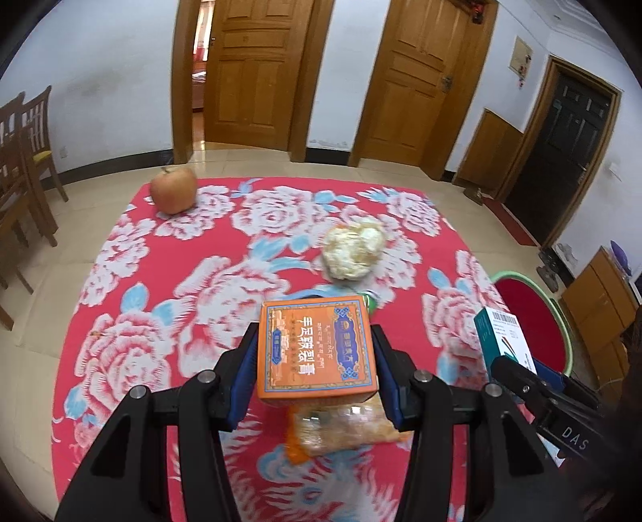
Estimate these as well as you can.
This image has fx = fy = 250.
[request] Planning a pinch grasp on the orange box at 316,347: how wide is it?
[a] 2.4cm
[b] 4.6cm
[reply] b
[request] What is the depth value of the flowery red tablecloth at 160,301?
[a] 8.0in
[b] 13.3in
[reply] a
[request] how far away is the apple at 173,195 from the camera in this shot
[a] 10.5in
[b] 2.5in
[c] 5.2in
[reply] a
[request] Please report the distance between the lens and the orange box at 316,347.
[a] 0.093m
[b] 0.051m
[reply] a
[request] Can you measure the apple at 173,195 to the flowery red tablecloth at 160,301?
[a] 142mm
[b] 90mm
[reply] a
